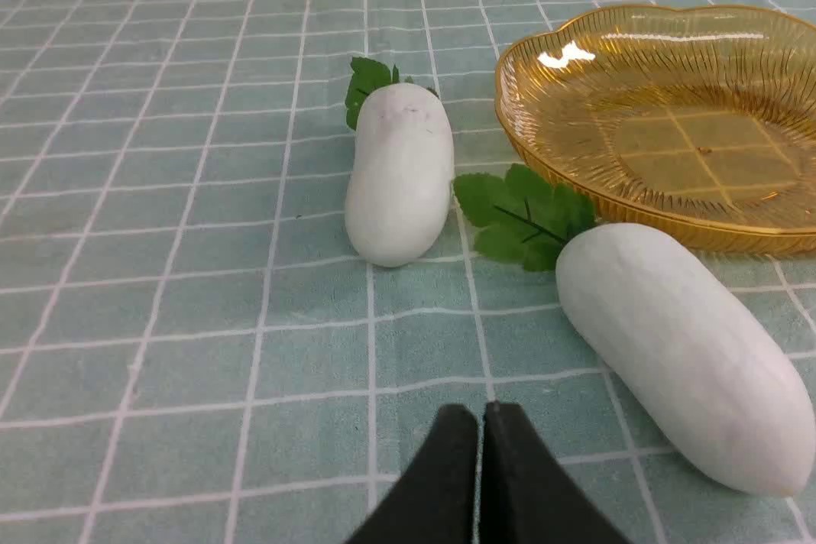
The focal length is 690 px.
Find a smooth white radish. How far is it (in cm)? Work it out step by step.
Pixel: (681, 341)
Endpoints: (587, 230), (803, 487)
Span in the image = sqrt((803 - 587)^2 + (487 - 230)^2) = 336 px
True span: about 11.8 cm
Distance from the camera = focal length * true span / span in the image = 690 * 11.8 / 336 = 24.2 cm
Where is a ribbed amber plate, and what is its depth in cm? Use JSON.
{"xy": [746, 131], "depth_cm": 41.9}
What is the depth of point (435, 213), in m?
0.310
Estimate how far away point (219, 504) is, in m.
0.237
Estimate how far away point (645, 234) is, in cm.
26.9
